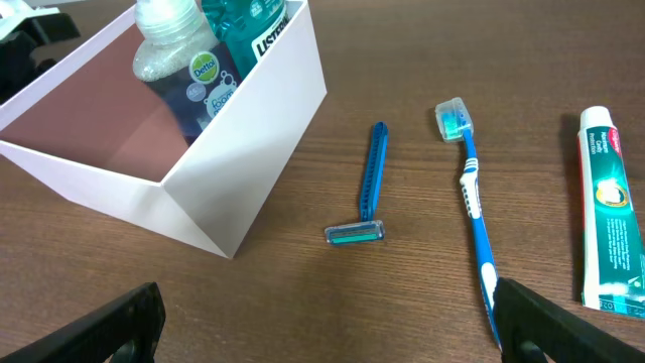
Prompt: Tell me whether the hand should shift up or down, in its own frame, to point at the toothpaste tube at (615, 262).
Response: down

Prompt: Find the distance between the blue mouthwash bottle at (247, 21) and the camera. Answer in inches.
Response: 8.8

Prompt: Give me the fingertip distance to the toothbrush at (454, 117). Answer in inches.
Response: 8.4

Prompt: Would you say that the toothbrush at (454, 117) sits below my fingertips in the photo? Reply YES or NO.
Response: NO.

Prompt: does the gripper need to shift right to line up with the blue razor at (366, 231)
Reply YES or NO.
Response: YES.

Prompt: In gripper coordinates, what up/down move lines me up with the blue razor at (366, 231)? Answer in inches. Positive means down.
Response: 1.9

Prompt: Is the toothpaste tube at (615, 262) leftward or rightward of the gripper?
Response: right

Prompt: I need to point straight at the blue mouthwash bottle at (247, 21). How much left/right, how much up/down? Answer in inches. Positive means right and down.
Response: -2.0, -3.0

